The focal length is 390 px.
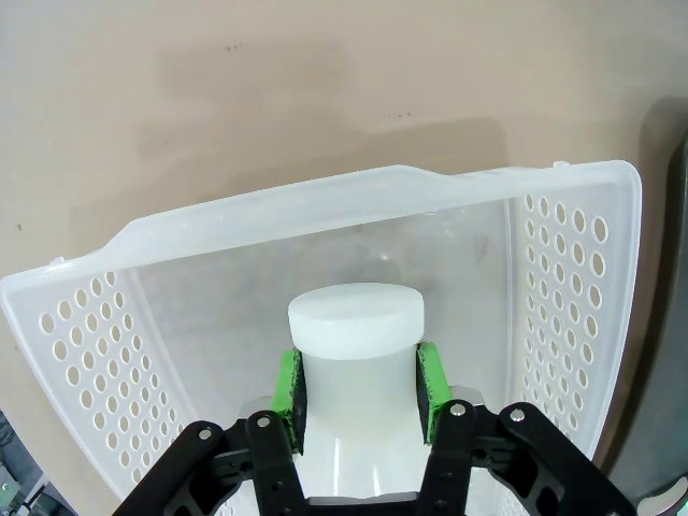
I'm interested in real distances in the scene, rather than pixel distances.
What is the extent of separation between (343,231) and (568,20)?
0.474 ft

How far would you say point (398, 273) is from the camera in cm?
17.1

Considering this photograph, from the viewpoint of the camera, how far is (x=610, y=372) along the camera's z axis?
0.107 m

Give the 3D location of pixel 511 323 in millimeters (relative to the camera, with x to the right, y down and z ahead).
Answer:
(83, 30, 180)

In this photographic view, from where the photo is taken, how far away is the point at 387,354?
12.9 centimetres

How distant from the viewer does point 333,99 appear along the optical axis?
0.478ft

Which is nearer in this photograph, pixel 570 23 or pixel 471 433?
pixel 471 433

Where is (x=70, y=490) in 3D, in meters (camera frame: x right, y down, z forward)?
(-0.248, 0.207, 0.245)

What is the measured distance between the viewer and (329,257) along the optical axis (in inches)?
6.64

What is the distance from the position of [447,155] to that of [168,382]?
18.0 cm

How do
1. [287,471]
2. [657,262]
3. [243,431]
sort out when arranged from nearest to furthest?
[287,471] → [243,431] → [657,262]

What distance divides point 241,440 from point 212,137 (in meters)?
0.117

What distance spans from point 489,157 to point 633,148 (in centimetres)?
8.4

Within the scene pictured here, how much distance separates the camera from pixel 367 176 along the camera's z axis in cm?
8.4

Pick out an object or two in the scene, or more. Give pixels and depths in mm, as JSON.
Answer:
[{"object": "basket", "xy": [569, 281], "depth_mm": 127}, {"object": "flask", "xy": [357, 354], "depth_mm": 128}]

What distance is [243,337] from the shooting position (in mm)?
183

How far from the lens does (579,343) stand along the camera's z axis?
125mm

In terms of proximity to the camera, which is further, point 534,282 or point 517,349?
point 517,349
